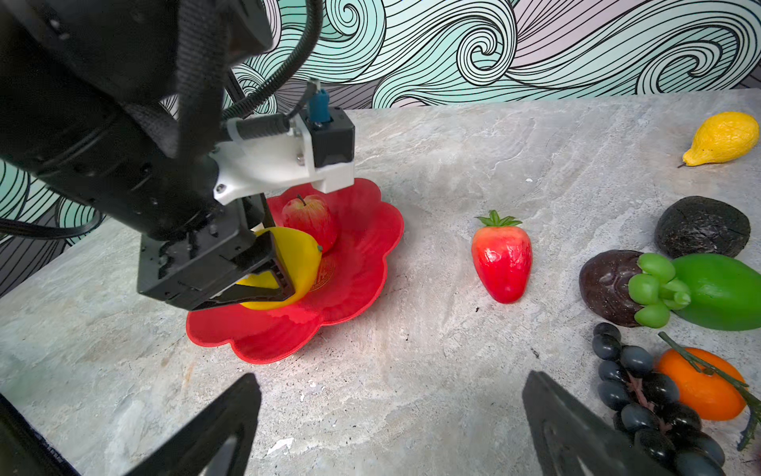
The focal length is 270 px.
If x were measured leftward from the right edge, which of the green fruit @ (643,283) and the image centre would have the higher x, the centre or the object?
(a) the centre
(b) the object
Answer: a
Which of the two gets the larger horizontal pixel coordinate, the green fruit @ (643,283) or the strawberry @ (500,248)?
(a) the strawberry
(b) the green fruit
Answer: b
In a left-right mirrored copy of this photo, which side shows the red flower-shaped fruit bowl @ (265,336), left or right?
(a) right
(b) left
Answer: a
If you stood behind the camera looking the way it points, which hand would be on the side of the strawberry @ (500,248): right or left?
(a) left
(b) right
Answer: b
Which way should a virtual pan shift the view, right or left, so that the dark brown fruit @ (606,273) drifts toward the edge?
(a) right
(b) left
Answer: b
